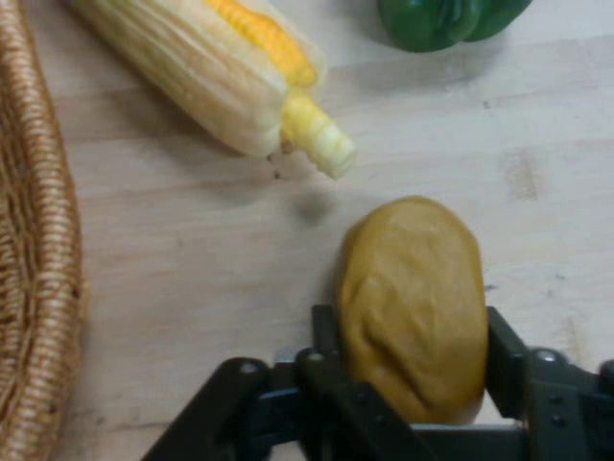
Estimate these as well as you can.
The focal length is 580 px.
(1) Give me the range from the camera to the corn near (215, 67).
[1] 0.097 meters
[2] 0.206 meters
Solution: 2
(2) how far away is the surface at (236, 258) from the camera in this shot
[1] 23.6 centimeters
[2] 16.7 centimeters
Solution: 1
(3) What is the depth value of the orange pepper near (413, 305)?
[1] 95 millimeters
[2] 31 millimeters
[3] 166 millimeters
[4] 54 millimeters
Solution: 3
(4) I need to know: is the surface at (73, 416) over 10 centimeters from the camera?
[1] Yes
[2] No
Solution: 1
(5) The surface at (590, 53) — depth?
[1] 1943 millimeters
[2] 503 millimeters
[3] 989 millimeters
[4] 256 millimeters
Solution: 4
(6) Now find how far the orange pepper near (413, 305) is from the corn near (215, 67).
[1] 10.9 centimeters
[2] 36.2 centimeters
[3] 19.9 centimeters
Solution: 1
